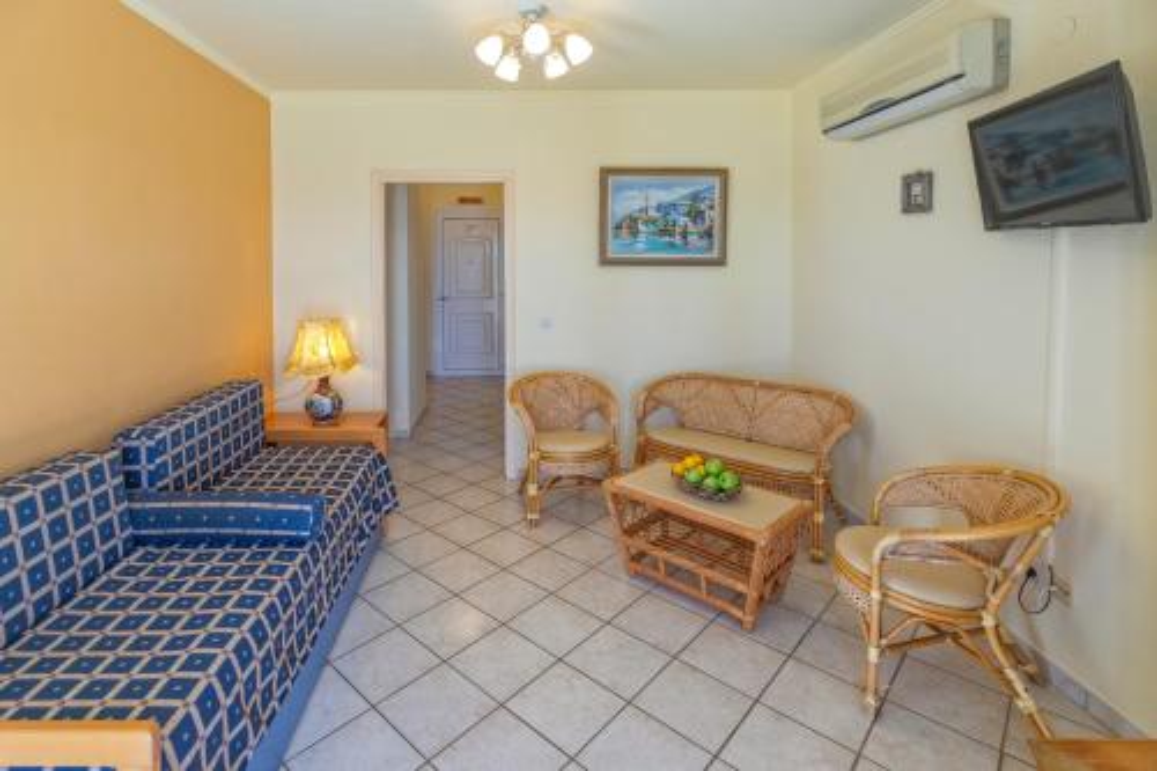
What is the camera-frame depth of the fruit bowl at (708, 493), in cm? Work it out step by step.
Edges: (675, 485), (742, 492)
Real span across the line of sight ≈ 29.1 cm
Apparent span = √((742 - 675)² + (492 - 485)²) = 67 px
Focal length ≈ 640 px
Distance from the camera = focal length · real span / apparent span = 640 · 29.1 / 67 = 278.0 cm
